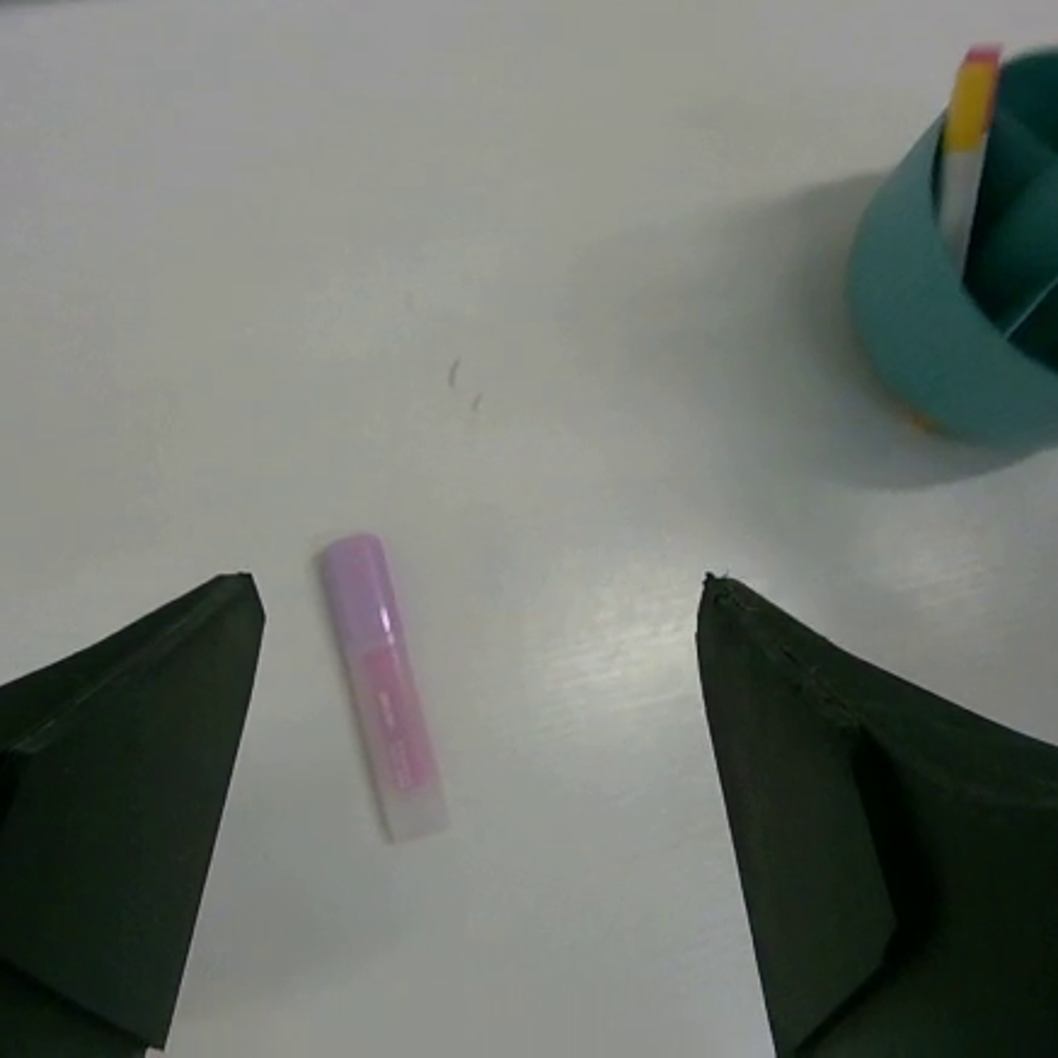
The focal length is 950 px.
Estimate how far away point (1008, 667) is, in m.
0.405
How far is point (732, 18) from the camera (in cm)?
47.2
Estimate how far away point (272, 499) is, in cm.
39.2
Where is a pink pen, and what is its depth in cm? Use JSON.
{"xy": [361, 591], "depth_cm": 38.4}
